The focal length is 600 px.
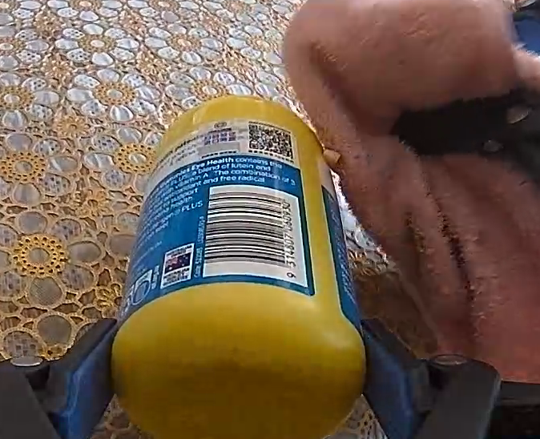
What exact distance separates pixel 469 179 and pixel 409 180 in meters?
0.020

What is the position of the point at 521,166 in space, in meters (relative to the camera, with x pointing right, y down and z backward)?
(0.076, -0.015, -0.168)

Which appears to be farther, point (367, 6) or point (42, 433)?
point (367, 6)

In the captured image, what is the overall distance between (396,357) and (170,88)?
20.7cm

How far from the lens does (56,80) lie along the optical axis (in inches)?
10.52

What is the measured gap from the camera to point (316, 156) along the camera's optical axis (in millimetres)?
183

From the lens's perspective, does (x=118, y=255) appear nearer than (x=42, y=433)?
No

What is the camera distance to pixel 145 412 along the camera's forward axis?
0.129m

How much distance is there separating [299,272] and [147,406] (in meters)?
0.045

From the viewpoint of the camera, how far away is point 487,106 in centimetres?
17.2

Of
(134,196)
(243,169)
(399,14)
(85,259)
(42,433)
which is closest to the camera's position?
(42,433)

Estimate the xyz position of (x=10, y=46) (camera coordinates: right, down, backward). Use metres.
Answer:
(-0.132, -0.088, -0.277)

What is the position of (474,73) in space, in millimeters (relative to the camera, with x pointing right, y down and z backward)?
(61, -43, -168)

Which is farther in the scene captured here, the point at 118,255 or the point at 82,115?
the point at 82,115

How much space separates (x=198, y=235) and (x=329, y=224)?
0.120 feet

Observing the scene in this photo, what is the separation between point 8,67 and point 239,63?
0.404ft

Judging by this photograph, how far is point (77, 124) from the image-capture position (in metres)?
0.251

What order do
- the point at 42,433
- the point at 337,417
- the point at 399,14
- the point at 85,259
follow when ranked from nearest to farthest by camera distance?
the point at 42,433 < the point at 337,417 < the point at 399,14 < the point at 85,259

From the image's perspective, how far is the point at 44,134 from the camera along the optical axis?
0.790ft

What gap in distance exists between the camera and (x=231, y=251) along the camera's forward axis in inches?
5.19

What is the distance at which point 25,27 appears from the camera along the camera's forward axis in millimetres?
291

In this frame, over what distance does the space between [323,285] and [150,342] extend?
0.130 ft

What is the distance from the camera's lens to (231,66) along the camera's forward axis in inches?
12.38
